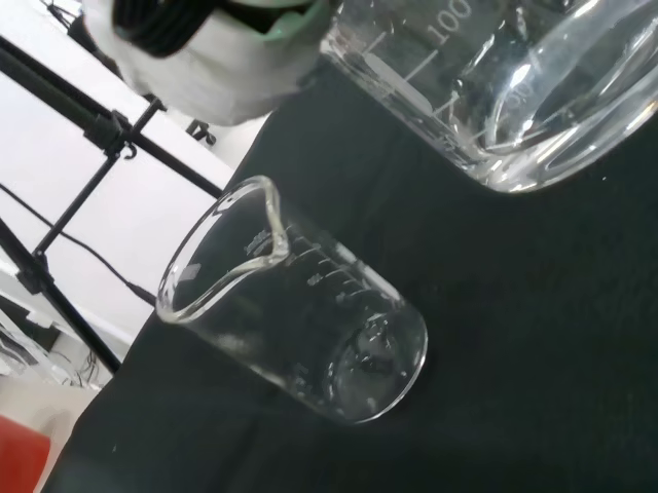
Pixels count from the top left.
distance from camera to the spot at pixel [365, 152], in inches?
17

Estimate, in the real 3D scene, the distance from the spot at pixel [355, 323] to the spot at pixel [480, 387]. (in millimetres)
54

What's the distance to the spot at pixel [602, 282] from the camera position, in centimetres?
22

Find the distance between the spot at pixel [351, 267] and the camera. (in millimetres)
250

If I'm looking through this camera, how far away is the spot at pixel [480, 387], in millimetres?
232

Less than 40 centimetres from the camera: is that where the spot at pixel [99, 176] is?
No

